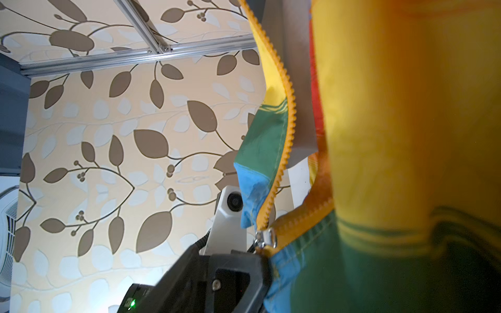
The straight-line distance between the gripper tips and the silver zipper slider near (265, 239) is 15 millimeters.
